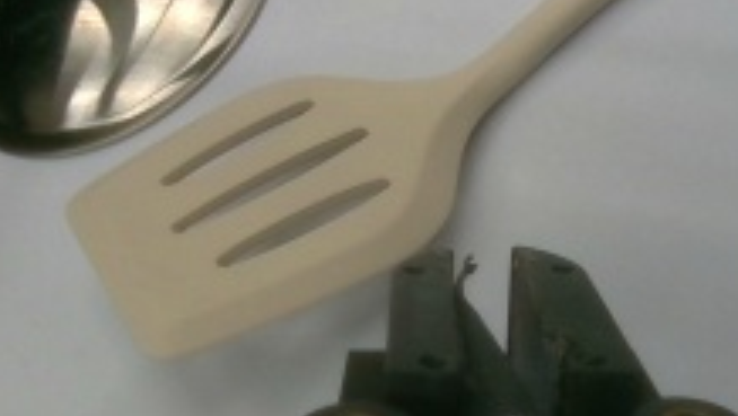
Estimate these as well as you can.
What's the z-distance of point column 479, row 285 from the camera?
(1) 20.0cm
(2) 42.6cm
1
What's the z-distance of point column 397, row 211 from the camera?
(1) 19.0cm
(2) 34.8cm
1
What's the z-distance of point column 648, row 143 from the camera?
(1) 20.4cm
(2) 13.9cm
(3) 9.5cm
1
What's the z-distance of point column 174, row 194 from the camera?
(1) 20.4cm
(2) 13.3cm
1
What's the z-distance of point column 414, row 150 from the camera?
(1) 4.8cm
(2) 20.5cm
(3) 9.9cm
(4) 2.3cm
2
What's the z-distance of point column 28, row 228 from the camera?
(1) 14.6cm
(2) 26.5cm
2
